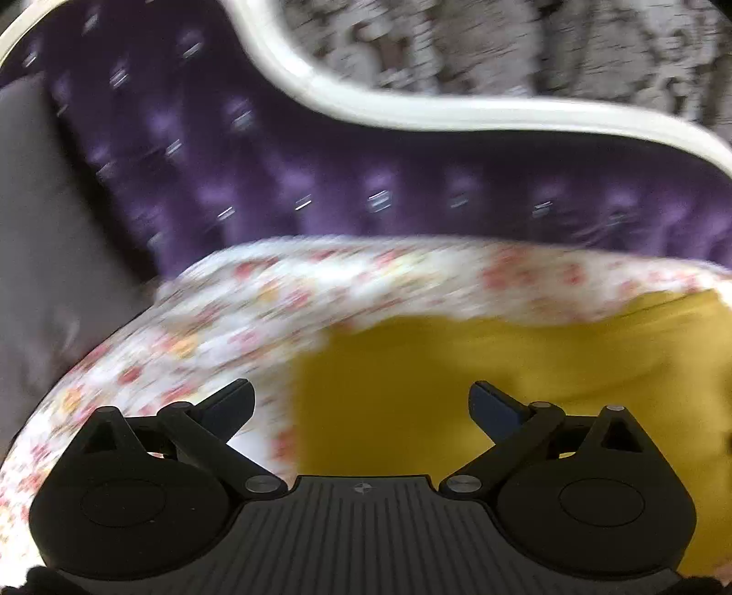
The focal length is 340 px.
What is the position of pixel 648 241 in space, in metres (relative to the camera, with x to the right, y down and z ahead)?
(0.347, -0.080, 0.299)

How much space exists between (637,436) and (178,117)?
0.459 metres

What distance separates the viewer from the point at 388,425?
18.6cm

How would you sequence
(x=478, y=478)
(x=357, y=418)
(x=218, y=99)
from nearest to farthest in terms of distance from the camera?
(x=478, y=478), (x=357, y=418), (x=218, y=99)

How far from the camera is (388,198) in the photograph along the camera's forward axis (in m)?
0.369

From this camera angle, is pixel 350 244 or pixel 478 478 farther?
pixel 350 244

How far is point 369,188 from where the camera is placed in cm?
36.6

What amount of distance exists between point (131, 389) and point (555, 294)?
1.209 ft

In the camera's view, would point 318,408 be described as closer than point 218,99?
Yes

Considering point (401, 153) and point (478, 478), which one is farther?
point (401, 153)

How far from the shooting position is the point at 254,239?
1.291 ft

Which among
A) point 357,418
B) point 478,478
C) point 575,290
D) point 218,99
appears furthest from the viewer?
point 218,99

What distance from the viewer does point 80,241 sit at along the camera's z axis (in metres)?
0.240

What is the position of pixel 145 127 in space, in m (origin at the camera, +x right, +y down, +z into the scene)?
(-0.257, -0.214, 0.303)

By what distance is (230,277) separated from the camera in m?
0.332

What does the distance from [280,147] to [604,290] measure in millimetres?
373

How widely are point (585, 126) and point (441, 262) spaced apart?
0.821ft

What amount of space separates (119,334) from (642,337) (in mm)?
471

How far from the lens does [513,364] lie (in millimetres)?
209

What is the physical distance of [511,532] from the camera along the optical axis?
0.143ft

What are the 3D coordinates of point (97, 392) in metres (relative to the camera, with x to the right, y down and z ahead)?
(-0.220, 0.070, 0.214)

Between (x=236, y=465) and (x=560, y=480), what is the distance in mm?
70

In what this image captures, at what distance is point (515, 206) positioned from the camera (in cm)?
33.5
